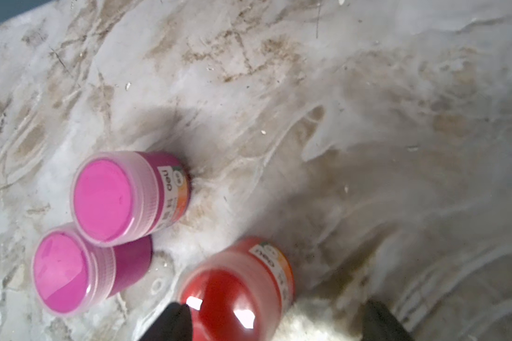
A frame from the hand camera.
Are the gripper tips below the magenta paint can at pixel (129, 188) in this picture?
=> Yes.
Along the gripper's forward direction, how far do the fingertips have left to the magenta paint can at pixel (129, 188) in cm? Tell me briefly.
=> 3.1 centimetres along the approach axis.
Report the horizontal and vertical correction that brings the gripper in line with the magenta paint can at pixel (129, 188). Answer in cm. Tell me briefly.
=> Just 5.4 centimetres left and 2.2 centimetres up.
